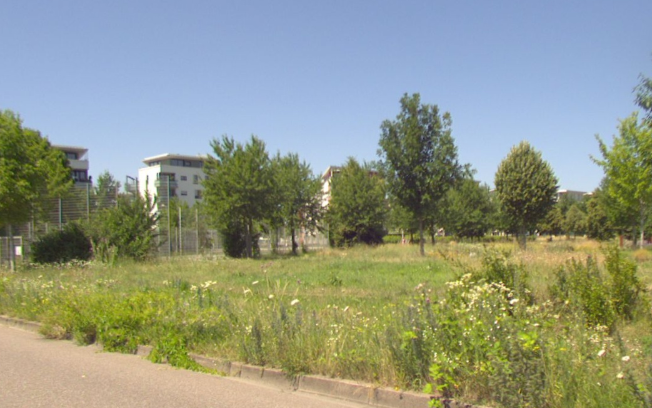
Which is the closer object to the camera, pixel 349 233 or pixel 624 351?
pixel 624 351

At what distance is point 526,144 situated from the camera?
45788 mm

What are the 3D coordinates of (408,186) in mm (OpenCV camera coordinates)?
(4661, -917, 34935)

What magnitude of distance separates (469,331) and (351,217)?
54.3 meters

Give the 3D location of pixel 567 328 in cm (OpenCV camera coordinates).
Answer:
(226, 113, 571)

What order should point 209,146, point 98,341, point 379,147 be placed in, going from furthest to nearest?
point 209,146
point 379,147
point 98,341

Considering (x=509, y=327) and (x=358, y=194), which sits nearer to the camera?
(x=509, y=327)

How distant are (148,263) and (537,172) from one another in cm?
2816

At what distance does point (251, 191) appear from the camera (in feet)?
144

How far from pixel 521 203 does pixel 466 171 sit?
35.3ft

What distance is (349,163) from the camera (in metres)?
68.9

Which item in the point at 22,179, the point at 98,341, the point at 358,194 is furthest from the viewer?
the point at 358,194

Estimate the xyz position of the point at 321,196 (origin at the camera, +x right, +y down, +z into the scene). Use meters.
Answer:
(-0.39, -0.66, 60.53)

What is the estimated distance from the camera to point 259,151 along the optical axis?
45489 millimetres

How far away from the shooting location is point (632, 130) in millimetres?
29569

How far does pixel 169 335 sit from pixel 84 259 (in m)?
22.1

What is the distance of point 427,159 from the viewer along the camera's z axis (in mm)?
35697

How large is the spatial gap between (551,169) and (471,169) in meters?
13.6

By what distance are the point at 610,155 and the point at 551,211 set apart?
51.1 feet

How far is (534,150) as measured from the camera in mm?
45705

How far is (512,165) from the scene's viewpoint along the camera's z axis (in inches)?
1765

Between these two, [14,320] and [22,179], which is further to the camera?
[22,179]

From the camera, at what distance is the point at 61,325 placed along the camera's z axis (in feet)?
35.0
